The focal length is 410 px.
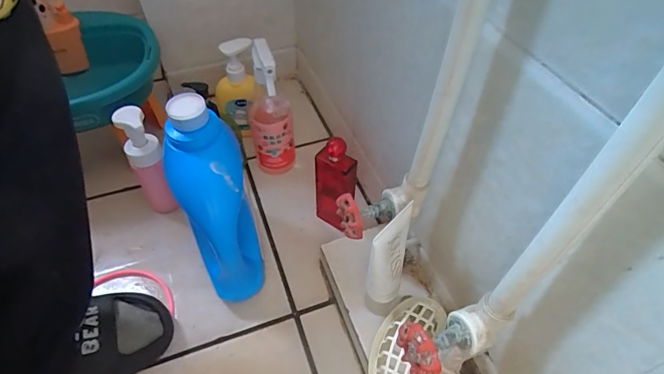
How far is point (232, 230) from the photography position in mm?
448

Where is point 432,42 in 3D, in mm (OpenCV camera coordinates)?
(92, -131, 370)

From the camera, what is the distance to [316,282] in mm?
571

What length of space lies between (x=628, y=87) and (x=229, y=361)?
48.3cm

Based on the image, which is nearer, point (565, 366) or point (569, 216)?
point (569, 216)

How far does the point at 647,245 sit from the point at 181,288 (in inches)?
20.50

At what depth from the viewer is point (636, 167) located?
196 mm

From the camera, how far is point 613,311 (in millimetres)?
253

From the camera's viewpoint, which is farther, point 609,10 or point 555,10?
point 555,10

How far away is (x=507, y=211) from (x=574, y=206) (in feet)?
0.31

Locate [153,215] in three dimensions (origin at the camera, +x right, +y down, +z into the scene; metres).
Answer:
(-0.277, 0.044, 0.632)

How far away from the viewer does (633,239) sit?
228mm

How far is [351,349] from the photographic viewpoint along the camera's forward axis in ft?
1.67

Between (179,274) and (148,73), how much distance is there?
0.30 m

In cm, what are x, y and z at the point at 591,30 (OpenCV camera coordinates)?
(14.2, -8.5, 22.1)

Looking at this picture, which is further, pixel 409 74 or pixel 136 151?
pixel 136 151

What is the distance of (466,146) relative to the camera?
35.8 centimetres

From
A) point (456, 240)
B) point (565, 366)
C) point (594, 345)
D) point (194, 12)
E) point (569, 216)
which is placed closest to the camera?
point (569, 216)

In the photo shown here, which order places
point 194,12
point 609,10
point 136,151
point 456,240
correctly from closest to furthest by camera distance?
point 609,10
point 456,240
point 136,151
point 194,12

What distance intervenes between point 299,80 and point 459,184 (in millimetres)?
535

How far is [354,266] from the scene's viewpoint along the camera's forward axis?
542 mm

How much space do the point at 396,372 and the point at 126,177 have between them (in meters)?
0.55

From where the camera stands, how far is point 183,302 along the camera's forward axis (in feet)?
1.80
